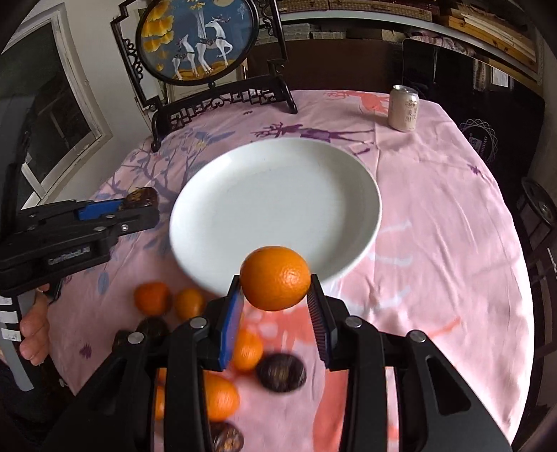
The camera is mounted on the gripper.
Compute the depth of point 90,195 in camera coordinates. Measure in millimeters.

917

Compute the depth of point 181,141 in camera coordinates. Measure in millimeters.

479

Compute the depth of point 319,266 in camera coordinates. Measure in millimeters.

211

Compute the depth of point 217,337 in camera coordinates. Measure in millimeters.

69

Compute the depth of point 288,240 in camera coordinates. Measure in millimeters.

241

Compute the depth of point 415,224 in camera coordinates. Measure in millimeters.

228

